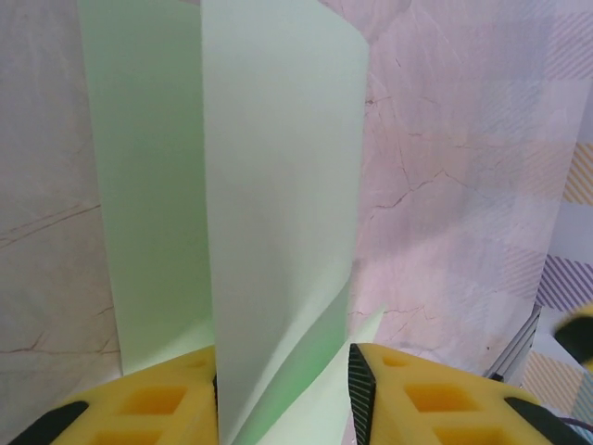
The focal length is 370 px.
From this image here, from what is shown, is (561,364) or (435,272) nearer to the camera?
(435,272)

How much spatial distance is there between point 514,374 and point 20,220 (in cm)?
65.4

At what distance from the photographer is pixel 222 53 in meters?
0.09

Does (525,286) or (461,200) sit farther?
(525,286)

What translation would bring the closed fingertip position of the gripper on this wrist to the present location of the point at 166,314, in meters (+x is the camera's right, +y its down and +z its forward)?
(-0.035, -0.010, 0.006)

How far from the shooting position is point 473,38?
0.625ft

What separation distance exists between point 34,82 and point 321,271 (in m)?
0.11

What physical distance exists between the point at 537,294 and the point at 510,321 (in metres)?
0.22

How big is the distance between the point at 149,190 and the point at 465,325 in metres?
0.30

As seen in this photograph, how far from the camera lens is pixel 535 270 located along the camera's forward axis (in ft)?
1.57

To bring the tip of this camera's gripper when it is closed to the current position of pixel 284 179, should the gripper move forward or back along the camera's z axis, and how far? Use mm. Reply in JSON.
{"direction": "forward", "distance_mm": 24}

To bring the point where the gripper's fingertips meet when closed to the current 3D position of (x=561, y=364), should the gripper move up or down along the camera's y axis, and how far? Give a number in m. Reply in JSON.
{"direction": "down", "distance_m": 0.199}

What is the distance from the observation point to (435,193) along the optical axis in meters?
0.20

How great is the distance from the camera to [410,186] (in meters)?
0.18

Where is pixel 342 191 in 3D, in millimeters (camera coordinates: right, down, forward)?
(20, -12, 140)

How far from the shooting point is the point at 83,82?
0.238 ft

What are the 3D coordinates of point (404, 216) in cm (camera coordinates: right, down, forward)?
(5.7, -0.4, 18.3)

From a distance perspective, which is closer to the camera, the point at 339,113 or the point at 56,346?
the point at 56,346

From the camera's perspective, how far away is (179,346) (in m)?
0.10

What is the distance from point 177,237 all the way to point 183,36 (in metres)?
0.05

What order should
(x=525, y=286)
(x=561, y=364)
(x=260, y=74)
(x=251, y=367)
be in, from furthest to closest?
1. (x=561, y=364)
2. (x=525, y=286)
3. (x=251, y=367)
4. (x=260, y=74)

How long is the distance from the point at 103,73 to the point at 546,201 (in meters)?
0.49

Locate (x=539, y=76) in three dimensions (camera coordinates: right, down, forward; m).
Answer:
(0.200, -0.118, 0.289)

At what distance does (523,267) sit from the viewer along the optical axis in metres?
0.42

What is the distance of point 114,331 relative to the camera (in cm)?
8.9

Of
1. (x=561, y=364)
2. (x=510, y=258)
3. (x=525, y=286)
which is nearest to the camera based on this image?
(x=510, y=258)

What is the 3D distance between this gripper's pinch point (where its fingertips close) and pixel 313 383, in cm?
7.4
